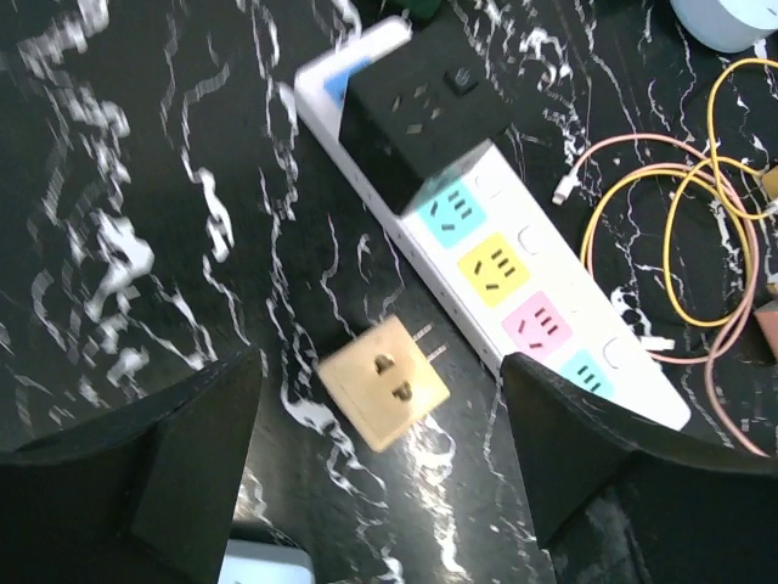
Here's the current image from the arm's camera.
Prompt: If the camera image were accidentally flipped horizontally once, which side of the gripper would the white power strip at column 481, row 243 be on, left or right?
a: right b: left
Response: b

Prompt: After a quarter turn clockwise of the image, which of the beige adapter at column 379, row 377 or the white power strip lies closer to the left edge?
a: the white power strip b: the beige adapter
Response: b

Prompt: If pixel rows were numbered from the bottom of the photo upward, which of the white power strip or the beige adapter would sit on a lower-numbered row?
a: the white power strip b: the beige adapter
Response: b

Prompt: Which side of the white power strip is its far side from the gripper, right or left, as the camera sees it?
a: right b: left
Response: a

